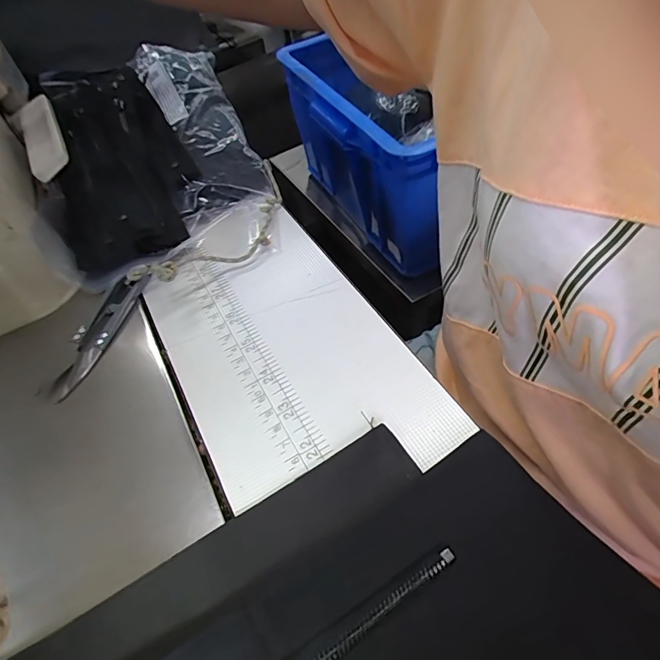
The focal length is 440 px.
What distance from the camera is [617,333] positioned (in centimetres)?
18.6

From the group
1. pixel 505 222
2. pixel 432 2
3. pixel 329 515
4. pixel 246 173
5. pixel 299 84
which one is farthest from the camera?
pixel 299 84

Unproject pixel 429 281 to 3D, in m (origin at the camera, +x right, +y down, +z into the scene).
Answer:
(0.135, -0.066, 0.595)

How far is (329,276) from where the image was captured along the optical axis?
0.285 meters

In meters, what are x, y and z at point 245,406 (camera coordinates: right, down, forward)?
(-0.045, 0.041, 0.234)

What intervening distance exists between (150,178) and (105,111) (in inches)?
3.90

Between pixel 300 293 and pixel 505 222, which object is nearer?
pixel 505 222

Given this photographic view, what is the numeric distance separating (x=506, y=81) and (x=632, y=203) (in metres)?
0.084

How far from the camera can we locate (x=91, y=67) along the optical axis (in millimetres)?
432

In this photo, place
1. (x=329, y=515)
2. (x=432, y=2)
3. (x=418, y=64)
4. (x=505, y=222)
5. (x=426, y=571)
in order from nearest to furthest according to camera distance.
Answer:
(x=426, y=571) < (x=329, y=515) < (x=505, y=222) < (x=432, y=2) < (x=418, y=64)

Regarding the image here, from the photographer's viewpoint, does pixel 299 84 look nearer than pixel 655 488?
No

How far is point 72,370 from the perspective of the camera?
0.847ft

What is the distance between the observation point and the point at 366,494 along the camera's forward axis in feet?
0.643

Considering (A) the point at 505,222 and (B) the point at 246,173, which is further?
(B) the point at 246,173

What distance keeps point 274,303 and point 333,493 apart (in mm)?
124

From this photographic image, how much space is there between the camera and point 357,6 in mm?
285

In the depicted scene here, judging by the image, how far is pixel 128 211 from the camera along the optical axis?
1.010 ft

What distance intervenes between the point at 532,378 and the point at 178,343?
0.700 ft

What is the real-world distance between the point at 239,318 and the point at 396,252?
0.392m

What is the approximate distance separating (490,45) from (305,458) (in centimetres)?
22.2

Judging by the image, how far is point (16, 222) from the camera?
0.264 metres

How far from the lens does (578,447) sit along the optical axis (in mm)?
261

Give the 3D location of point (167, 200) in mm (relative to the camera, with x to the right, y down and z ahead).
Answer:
(-120, -96, 324)
